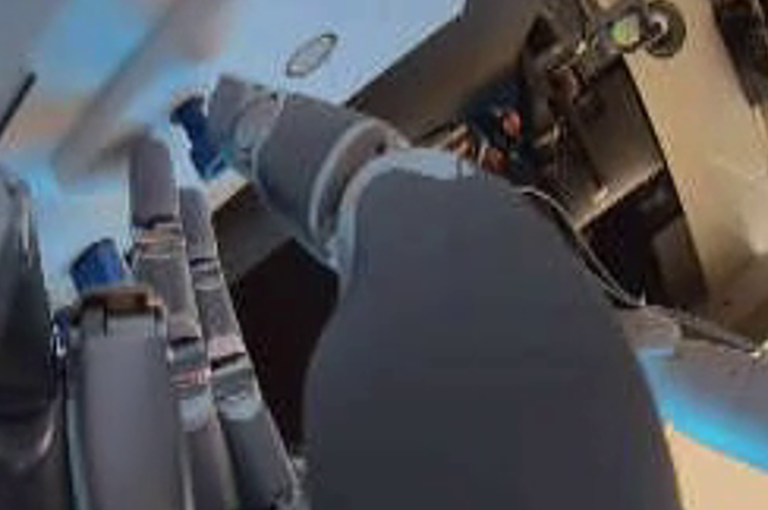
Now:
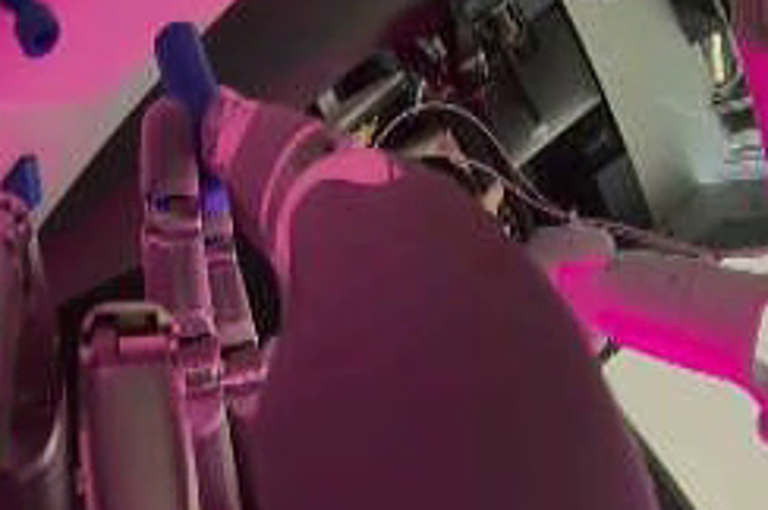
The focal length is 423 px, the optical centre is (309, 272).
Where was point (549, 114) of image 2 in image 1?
[610, 179]
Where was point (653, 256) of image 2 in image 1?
[716, 349]
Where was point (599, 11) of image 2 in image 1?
[662, 72]
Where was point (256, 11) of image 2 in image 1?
[367, 103]
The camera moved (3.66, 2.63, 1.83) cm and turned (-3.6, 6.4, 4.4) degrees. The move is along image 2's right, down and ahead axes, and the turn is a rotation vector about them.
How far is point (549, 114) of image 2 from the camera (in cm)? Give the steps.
Same point in image 1: (610, 179)
Lens distortion: too large to triangulate
Depth ≈ 124.9 cm
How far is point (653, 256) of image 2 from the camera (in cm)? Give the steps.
Same point in image 1: (716, 349)
Lens distortion: too large to triangulate
Depth ≈ 35.8 cm
